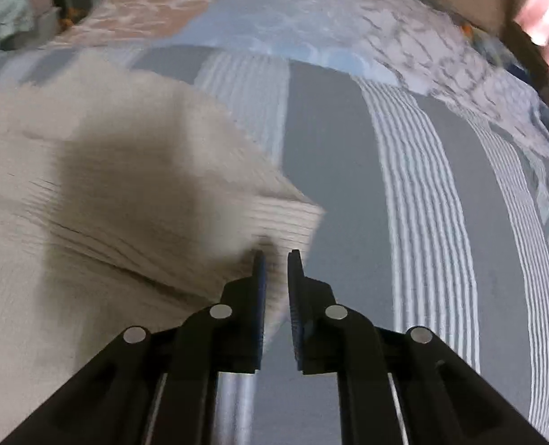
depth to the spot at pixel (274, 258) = 13.9 centimetres
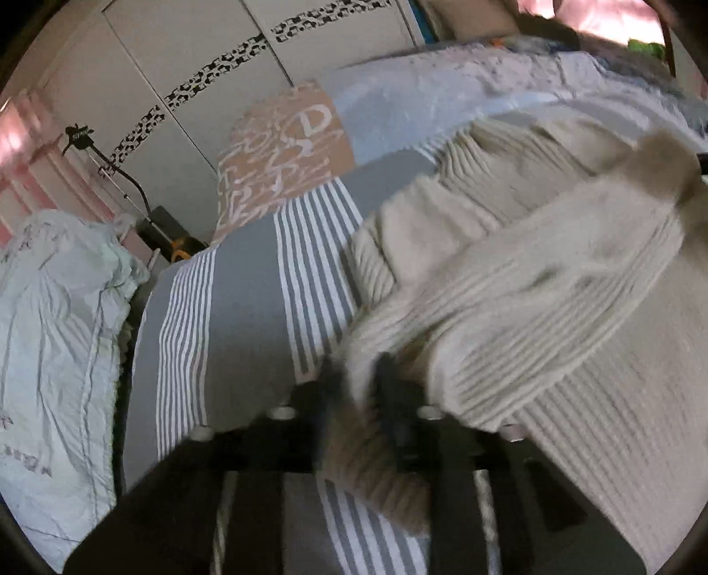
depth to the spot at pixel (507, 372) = 11.3 centimetres
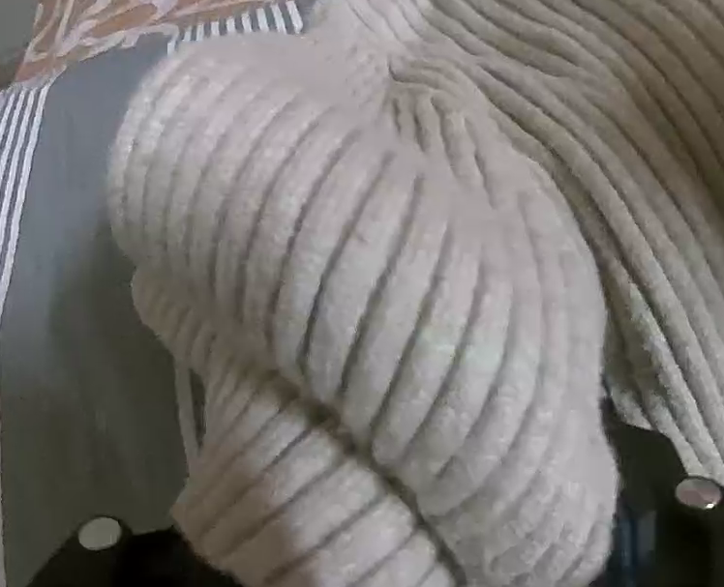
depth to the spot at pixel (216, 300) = 8.0 centimetres
